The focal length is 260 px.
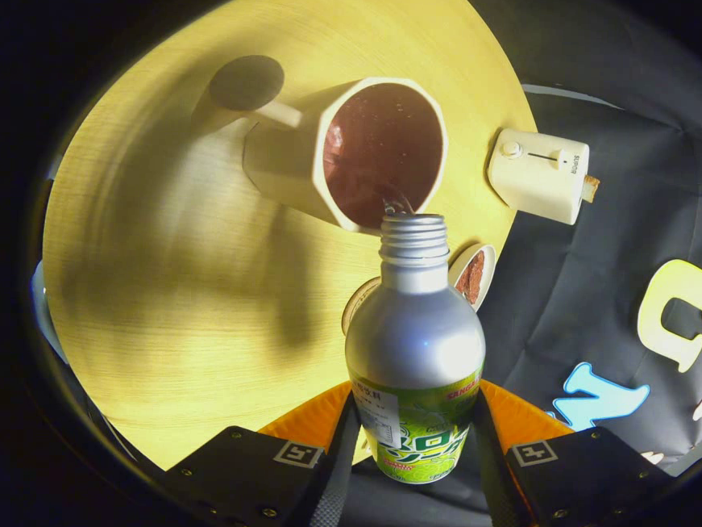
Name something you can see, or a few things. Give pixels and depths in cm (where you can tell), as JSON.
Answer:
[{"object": "silver bottle", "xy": [415, 340], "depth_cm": 8.8}, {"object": "small white dish", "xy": [474, 277], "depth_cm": 46.1}, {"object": "round yellow wooden table", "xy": [168, 300]}, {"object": "dark round coaster", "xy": [247, 83]}, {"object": "cream toaster", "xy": [539, 176], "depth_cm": 30.5}, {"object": "cream mug", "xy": [346, 150]}]

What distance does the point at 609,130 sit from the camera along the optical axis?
1.384 ft

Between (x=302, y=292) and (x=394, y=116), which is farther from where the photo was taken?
(x=302, y=292)

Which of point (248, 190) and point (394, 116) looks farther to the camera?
point (248, 190)

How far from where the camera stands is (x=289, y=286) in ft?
0.874

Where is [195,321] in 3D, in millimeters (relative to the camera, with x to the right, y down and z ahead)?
(-152, 57, 213)

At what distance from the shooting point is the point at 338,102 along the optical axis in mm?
97

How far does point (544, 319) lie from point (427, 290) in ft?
2.126

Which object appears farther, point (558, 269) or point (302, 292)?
point (558, 269)

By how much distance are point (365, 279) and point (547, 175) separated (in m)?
0.324

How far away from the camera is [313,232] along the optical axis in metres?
0.262

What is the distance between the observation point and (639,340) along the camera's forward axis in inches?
12.75

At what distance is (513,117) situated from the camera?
0.385m

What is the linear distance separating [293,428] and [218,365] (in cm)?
18.9

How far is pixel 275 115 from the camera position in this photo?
10.5 cm

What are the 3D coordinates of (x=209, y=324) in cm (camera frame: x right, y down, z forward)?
(-14.1, 6.1, 22.2)

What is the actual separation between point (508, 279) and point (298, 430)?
2.260 ft

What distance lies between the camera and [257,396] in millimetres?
278
